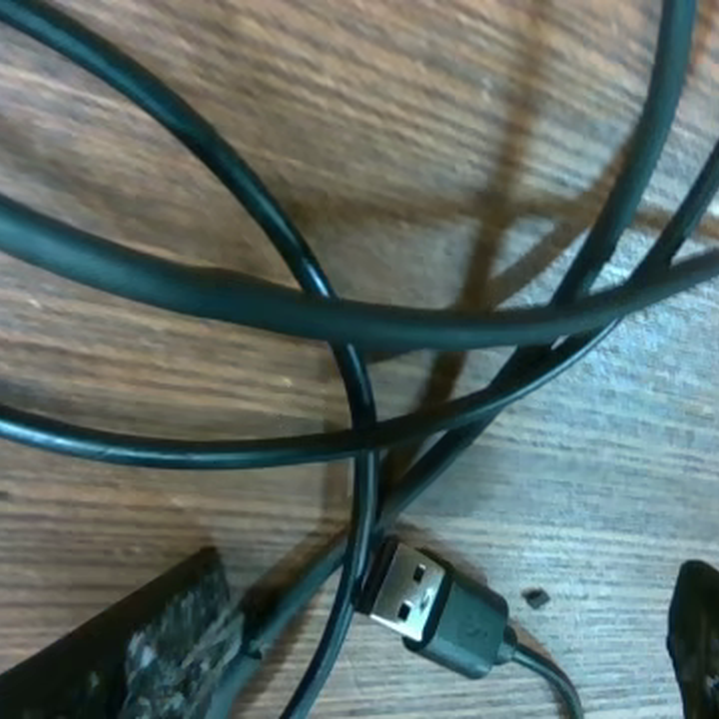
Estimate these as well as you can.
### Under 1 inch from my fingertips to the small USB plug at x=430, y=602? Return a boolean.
True

